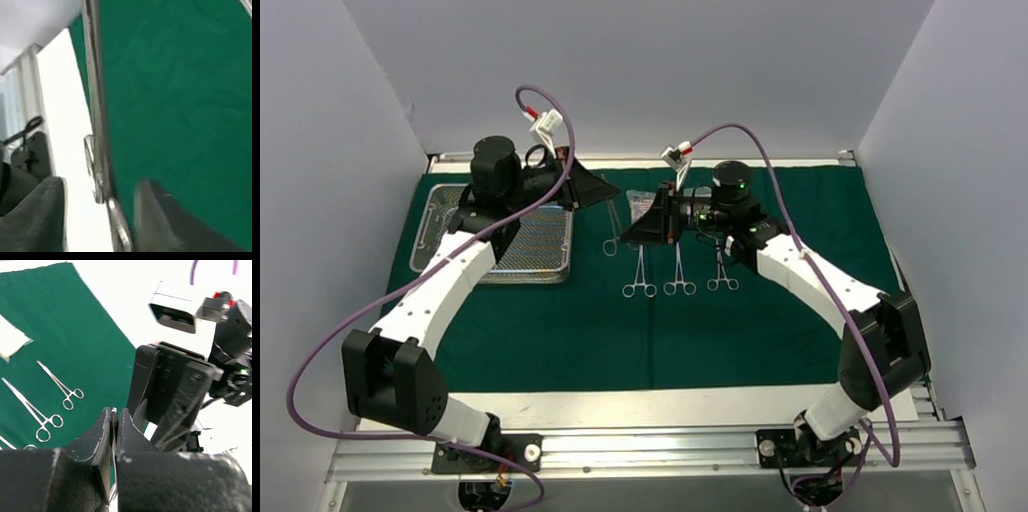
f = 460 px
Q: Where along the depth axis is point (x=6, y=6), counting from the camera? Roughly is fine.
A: 72 cm
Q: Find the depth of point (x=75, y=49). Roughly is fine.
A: 69 cm
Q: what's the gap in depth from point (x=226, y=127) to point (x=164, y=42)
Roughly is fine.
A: 11 cm
